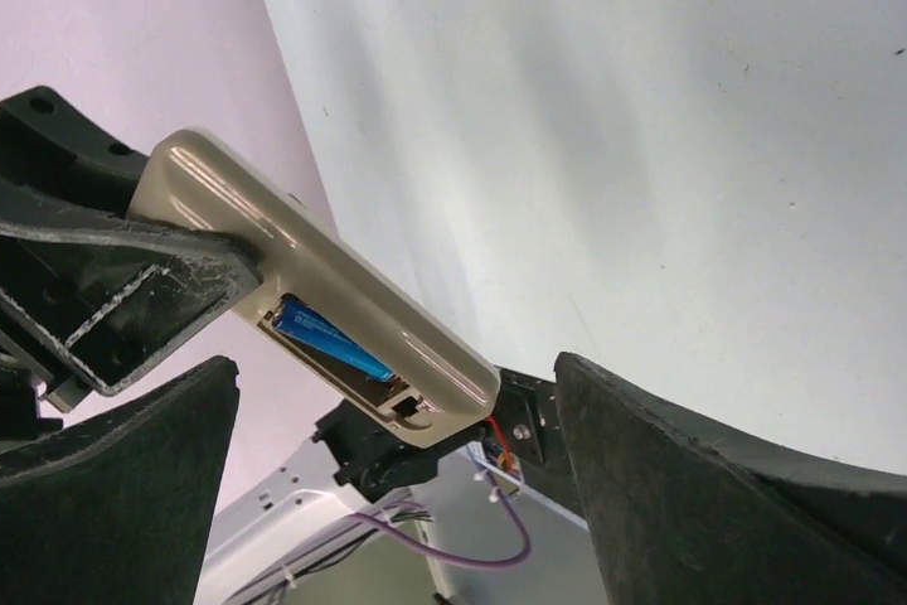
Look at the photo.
Sideways, where's the blue battery compared to the fingertips? Tell me briefly. Answer: Something like 1.2 in left.
How far is the blue battery from me, looking through this camera? Tell me briefly. Answer: Looks like 6.6 in.
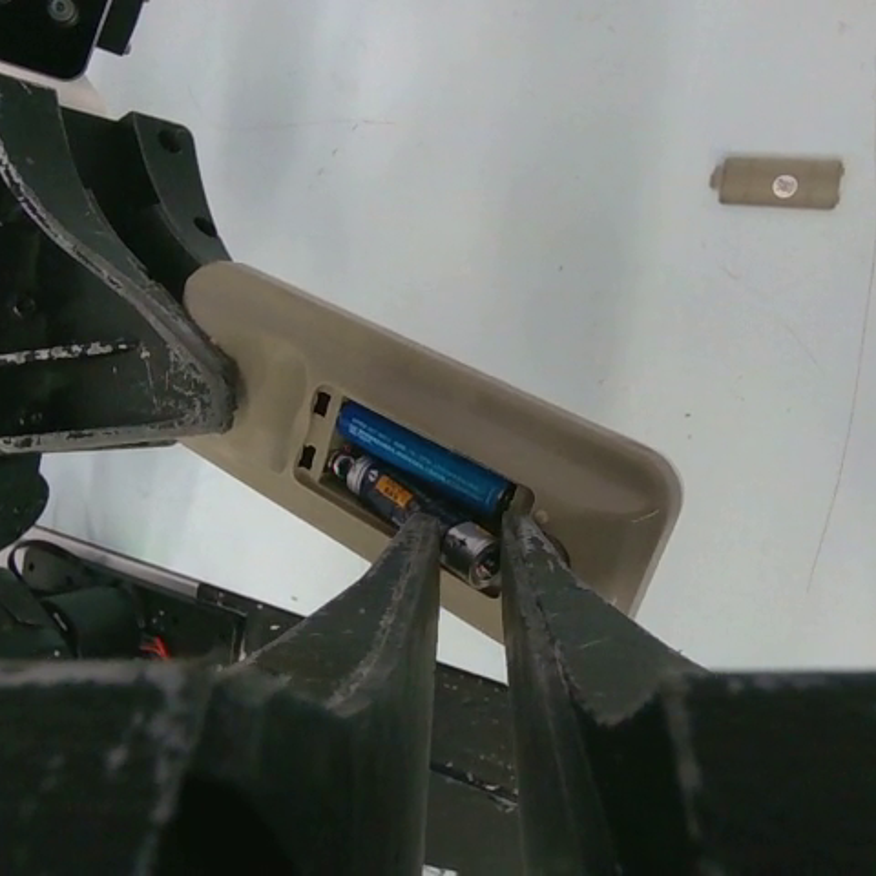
Sideways, where's the blue battery located at x=442, y=473 compared to the fingertips? Tell me briefly. Answer: Something like 0.2 in left.
How far is the dark battery located at x=469, y=548 from me, looking through this camera? Tell me briefly. Answer: Looks like 5.9 in.
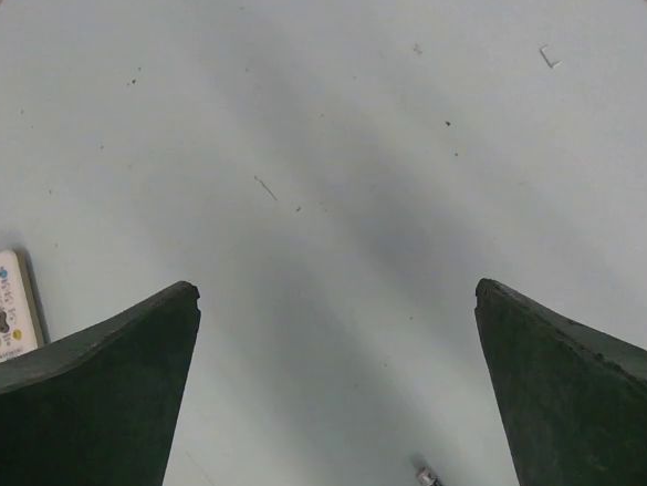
Sideways, where's the small dark battery compared to the fingertips? Tell me briefly. Answer: Something like 2.3 in right.
How far is the small dark battery from me, looking through this camera? Tell me briefly. Answer: Looks like 12.0 in.
